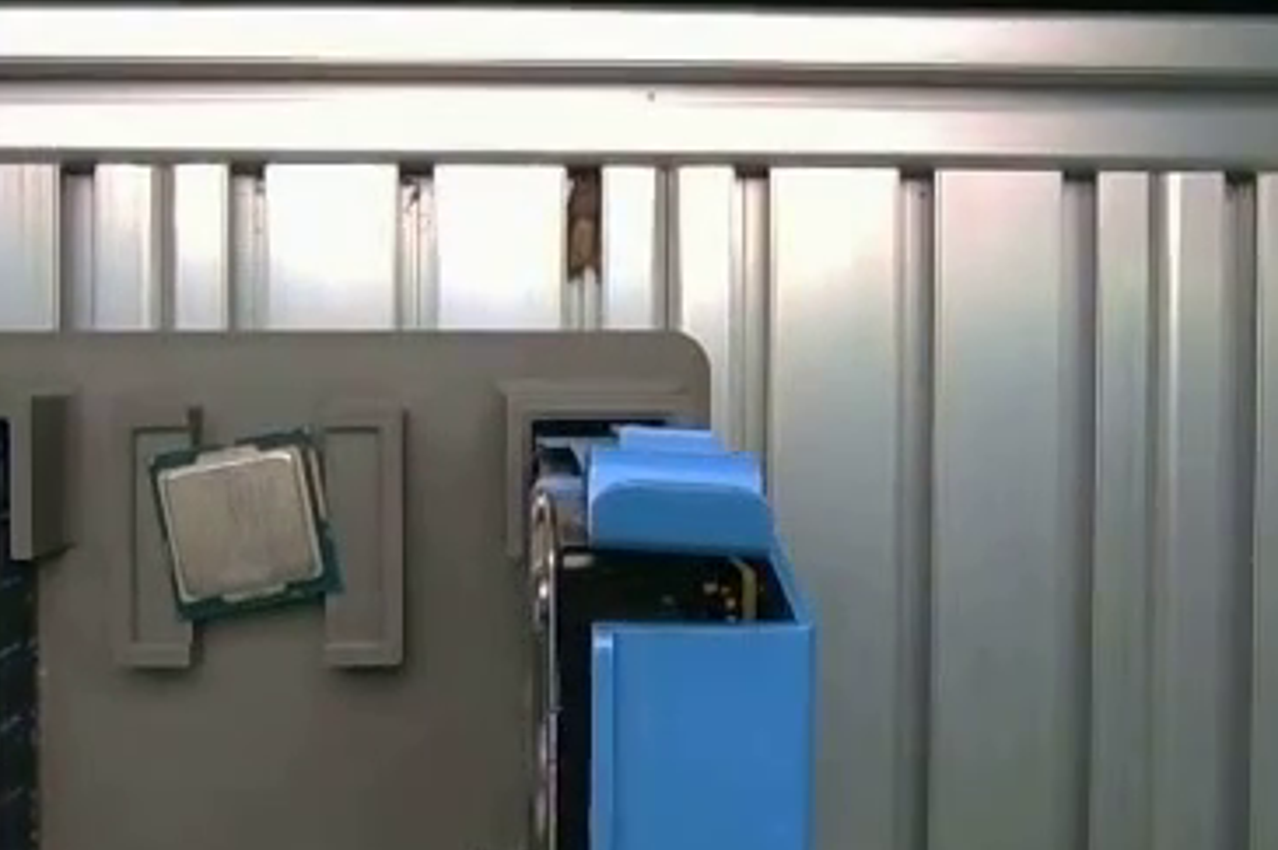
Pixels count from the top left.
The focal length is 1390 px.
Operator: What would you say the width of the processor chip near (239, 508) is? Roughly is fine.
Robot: Around 0.04 metres, I'd say.
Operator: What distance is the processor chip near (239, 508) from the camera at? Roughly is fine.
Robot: Roughly 0.31 metres from the viewpoint.
